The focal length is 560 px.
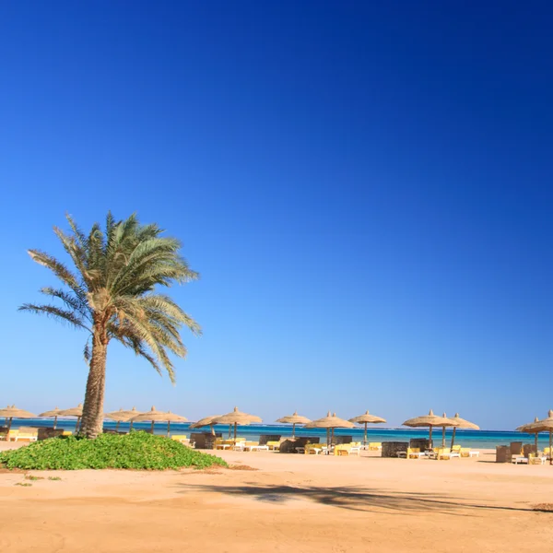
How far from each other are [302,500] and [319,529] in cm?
279

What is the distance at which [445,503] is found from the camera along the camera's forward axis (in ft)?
33.7

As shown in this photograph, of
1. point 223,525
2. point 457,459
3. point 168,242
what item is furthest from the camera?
point 457,459

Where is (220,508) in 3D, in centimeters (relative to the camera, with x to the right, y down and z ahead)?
(-91, 378, 921)

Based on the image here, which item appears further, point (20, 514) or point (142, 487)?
point (142, 487)

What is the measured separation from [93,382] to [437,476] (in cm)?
1018

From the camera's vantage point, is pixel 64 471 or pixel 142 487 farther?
pixel 64 471

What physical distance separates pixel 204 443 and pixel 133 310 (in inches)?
446

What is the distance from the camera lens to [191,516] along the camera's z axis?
837 cm

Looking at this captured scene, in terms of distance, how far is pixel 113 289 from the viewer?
55.8 ft

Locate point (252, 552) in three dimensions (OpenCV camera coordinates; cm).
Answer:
(-26, 310, 634)

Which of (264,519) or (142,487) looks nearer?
(264,519)

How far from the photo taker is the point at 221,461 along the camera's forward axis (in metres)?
16.7

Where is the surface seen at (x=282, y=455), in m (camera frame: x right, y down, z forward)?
(0.25, 7.60, 23.94)

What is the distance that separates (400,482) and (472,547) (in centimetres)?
733

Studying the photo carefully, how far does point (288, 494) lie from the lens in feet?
36.3

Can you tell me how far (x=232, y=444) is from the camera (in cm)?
2680

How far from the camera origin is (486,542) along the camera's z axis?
7.08 m

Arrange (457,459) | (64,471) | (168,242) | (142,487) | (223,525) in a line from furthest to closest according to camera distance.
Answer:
1. (457,459)
2. (168,242)
3. (64,471)
4. (142,487)
5. (223,525)

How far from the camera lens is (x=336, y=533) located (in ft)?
24.5

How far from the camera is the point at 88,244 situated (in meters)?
17.4

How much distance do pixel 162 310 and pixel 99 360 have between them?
2.38m

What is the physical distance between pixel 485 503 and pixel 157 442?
905 centimetres
